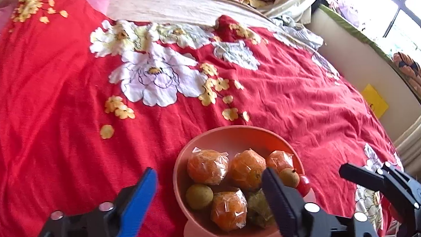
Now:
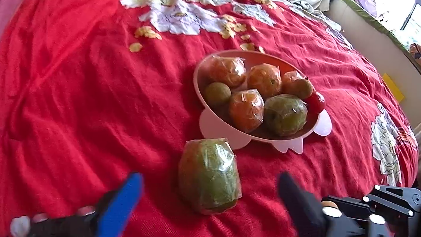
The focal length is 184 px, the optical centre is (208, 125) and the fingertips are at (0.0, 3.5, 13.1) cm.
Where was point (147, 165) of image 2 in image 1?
out of view
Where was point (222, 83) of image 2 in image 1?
[204, 185]
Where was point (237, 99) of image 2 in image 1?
[220, 209]
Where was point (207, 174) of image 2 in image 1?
out of view
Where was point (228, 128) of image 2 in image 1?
out of view
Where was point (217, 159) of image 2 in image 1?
out of view
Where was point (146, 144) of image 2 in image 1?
out of view
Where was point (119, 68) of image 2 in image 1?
[94, 169]
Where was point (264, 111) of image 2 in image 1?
[247, 211]
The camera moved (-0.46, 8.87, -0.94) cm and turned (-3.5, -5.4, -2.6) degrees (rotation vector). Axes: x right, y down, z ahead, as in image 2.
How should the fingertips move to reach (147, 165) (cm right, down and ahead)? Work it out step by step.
In image 1: out of view, so can't triangulate
Depth by eye ≈ 13.3 cm
Right of the camera ≈ -4.6 cm
Down from the camera ≈ 3.0 cm
Offset = (right, down, depth) − fingertips = (-4.6, 3.0, 13.3) − (0.0, 3.5, 13.1) = (-4.6, -0.5, 0.2) cm
Between the fingers? maybe
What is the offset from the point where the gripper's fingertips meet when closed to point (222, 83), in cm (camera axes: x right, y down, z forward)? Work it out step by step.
In image 1: (204, 185)
Lens distortion: small
Corrected for the turn = (204, 185) rotated by (3.5, 5.4, 2.6) degrees = (219, 173)
Disparity in y = 173 − 83 = 90 px
Pixels from centre = 173 − 125 = 48 px
Depth = (focal length × move down − pixels from centre × move ahead) ÷ disparity = (184 × 8.87 − 48 × (-0.94)) ÷ 90 = (1632.08 − (-45.12)) ÷ 90 = 1677.2 ÷ 90 = 18.6 cm
Right of the camera ≈ 1.6 cm
Down from the camera ≈ -4.4 cm
Offset = (right, down, depth) − fingertips = (1.6, -4.4, 18.6) − (0.0, 3.5, 13.1) = (1.6, -7.9, 5.5) cm
Between the fingers? no
